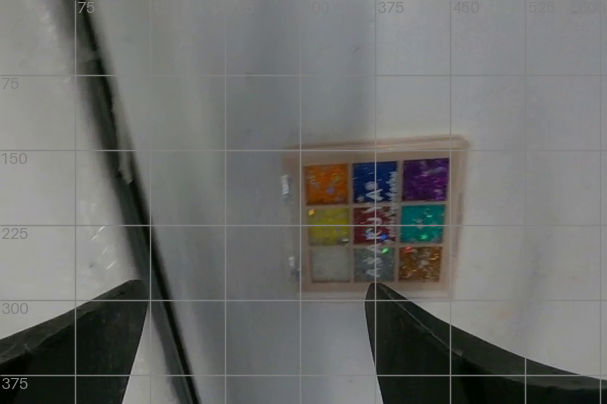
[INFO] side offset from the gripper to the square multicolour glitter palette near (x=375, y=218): right: 5.0 cm
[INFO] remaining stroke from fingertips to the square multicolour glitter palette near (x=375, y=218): 4.1 cm
